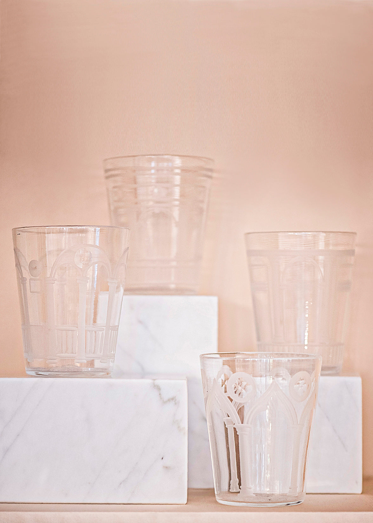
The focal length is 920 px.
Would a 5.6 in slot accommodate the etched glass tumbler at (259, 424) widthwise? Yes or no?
Yes
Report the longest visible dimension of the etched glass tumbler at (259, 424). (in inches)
4.1 in
